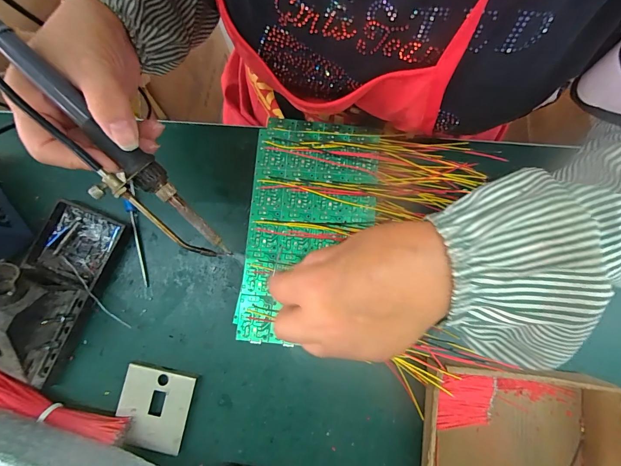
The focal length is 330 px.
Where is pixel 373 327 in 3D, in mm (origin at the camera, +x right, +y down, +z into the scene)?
(34, 50, 178)

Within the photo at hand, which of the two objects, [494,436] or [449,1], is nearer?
[449,1]

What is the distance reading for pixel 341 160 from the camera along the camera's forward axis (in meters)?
0.28

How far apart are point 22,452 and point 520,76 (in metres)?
0.42

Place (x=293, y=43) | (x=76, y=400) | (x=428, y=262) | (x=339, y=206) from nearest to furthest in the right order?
(x=428, y=262), (x=293, y=43), (x=339, y=206), (x=76, y=400)

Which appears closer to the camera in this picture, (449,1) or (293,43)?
(449,1)

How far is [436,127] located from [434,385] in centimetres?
19.9

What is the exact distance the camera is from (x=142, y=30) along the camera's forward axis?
0.803 ft

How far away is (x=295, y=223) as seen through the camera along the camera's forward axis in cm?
27.3

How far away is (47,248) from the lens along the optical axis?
0.32m

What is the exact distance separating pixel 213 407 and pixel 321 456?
4.17 inches

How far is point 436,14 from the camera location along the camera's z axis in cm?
18.3

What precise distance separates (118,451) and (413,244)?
28.6cm

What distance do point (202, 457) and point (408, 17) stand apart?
1.220 ft

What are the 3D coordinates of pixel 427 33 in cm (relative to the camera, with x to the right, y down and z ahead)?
(6.9, -11.7, 19.4)

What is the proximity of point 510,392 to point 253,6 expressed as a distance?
14.75 inches

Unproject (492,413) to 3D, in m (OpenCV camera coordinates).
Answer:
(0.161, 0.159, 0.297)

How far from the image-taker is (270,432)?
0.30 meters

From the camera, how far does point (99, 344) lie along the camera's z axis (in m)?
0.32

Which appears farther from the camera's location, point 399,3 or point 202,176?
point 202,176

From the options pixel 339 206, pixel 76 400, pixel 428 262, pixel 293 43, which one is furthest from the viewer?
pixel 76 400

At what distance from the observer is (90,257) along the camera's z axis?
1.066 ft

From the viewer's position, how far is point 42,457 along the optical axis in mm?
246
